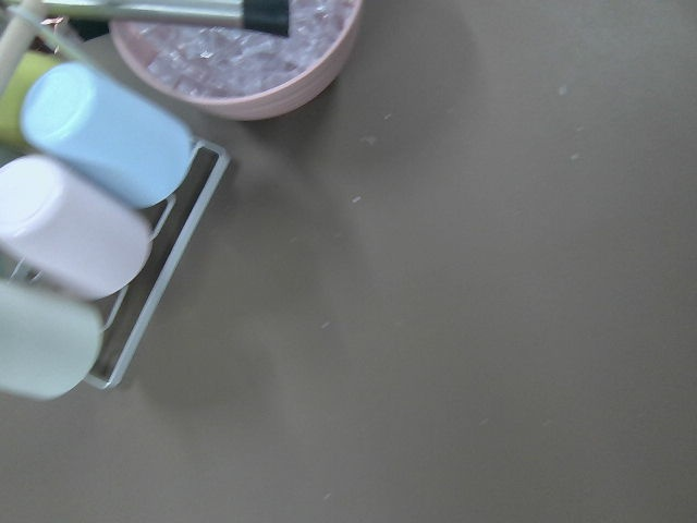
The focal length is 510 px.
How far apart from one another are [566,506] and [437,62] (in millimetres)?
336

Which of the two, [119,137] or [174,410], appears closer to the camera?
[119,137]

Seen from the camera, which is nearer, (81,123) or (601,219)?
(81,123)

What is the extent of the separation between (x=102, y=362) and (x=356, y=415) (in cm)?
20.0

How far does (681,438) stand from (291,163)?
336 millimetres

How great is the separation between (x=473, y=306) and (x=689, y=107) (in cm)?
22.0

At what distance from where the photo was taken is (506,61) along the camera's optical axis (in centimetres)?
39.7

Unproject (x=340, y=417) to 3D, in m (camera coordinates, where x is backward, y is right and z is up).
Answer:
(-0.361, -0.006, -0.109)

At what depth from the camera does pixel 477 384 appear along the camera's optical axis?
353 mm

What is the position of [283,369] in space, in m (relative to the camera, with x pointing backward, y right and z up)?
(-0.373, -0.048, -0.078)

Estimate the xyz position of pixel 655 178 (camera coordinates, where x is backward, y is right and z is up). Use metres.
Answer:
(-0.366, 0.222, 0.063)

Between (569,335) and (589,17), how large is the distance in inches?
9.84

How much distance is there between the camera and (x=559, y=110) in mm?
384

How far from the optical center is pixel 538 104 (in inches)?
15.22

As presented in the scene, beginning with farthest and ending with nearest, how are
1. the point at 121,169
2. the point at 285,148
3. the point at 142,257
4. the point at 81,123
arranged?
the point at 285,148
the point at 142,257
the point at 121,169
the point at 81,123

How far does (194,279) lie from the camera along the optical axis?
1.301 ft

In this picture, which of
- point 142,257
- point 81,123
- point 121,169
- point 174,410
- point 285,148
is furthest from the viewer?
point 285,148

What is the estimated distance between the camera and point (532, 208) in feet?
1.217

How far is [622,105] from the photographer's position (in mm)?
379

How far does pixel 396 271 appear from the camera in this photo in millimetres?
376

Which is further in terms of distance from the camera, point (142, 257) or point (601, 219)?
point (601, 219)

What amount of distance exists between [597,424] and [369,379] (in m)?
0.155

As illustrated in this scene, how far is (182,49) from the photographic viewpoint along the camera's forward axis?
38.9cm
